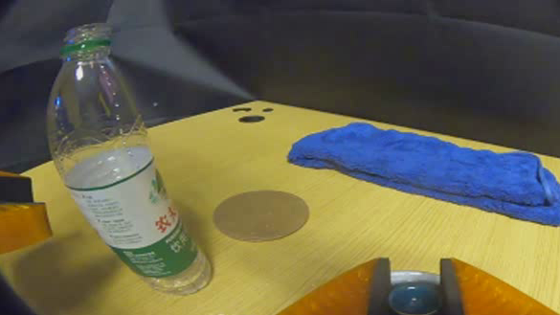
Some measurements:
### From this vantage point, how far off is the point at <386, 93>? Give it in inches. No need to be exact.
19 in

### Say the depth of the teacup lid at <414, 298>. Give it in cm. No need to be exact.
10 cm

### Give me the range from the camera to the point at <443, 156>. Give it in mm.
346 mm

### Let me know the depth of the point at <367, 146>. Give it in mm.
385 mm

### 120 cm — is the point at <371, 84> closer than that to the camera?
yes

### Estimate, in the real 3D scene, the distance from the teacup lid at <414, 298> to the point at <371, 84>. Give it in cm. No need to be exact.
47 cm

